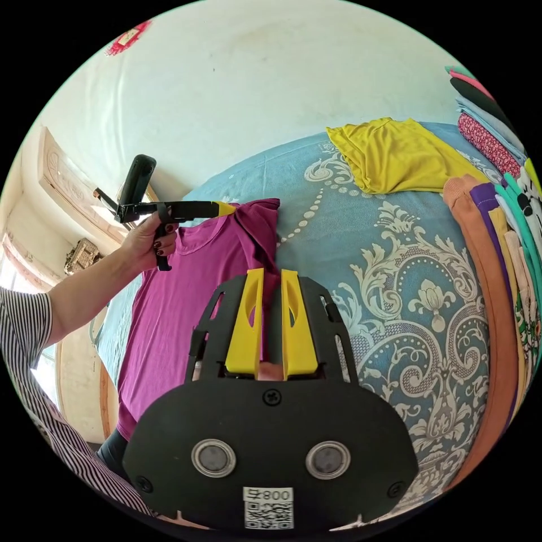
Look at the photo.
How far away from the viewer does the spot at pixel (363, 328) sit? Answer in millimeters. 140 mm.
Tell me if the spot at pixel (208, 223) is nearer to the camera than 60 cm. Yes.
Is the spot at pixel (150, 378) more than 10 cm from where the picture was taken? Yes.
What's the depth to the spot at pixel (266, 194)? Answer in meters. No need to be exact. 0.34 m.
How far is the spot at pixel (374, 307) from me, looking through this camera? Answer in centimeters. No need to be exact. 14 cm.
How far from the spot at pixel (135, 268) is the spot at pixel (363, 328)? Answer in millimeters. 320 mm.
